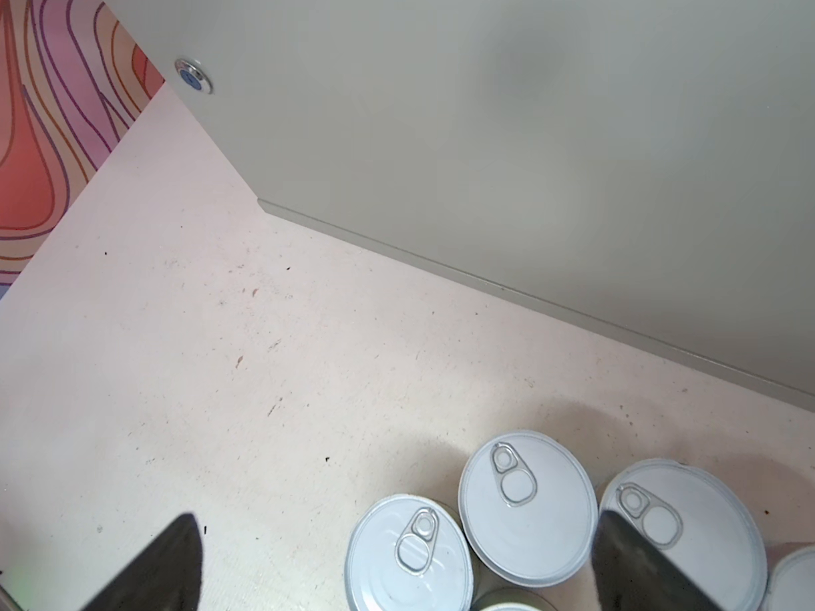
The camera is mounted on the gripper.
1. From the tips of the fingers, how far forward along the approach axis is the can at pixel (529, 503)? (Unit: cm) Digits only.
11.1
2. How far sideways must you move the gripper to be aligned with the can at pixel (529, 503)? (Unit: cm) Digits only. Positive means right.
8.1
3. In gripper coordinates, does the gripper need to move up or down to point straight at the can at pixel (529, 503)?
down
